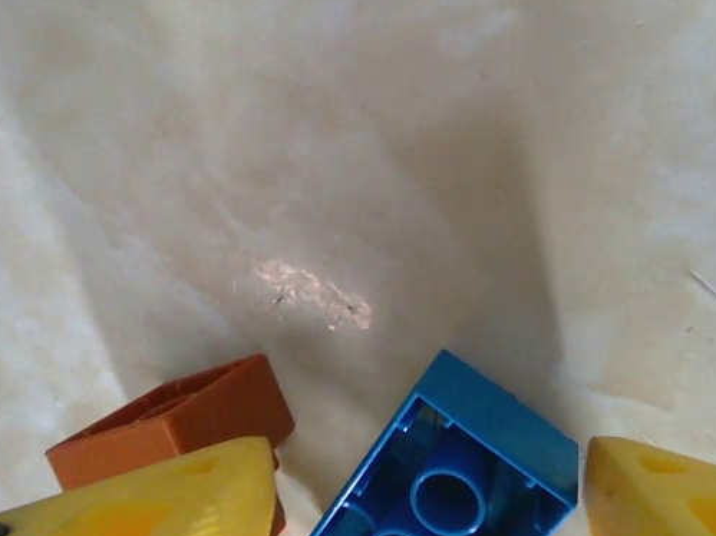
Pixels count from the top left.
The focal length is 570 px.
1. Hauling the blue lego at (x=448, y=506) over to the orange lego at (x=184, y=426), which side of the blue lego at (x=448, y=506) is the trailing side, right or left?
Right
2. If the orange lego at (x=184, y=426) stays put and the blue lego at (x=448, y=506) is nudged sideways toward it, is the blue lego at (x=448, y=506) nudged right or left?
Left
